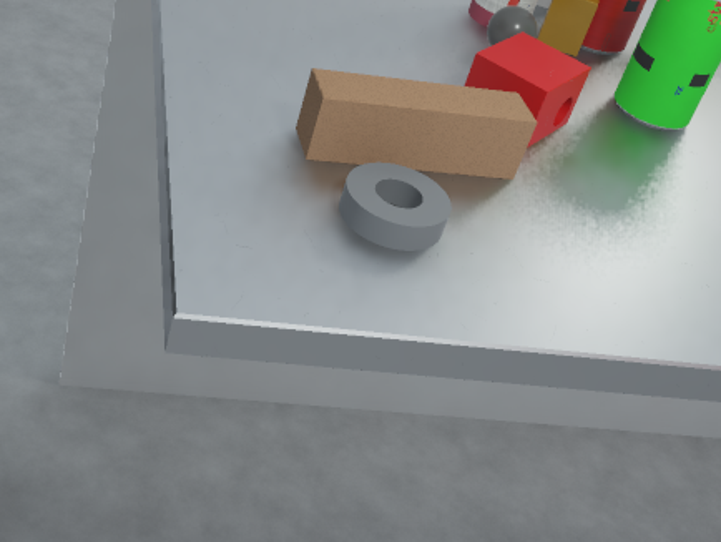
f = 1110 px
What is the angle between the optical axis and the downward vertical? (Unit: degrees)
roughly 54 deg
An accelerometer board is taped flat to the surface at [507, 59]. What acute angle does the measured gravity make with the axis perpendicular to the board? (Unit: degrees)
roughly 1 deg
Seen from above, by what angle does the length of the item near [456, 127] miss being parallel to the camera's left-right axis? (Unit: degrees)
roughly 13 deg
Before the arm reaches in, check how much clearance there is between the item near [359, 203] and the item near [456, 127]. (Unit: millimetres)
roughly 23 mm
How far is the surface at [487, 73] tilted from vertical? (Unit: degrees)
roughly 0 deg
